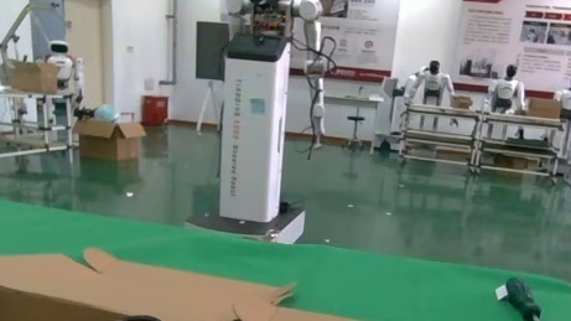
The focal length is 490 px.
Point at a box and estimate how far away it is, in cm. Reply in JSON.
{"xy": [115, 141], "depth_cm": 515.6}
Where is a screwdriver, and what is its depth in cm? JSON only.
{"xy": [520, 298], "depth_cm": 65.6}
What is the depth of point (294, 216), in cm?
288.0
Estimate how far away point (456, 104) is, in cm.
607.2
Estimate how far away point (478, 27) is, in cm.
612.0
